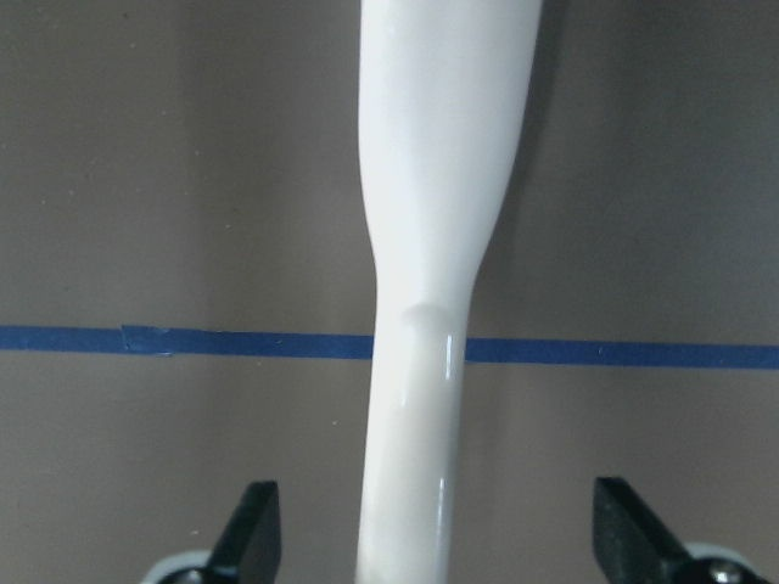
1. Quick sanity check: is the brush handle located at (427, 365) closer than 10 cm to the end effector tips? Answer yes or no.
yes
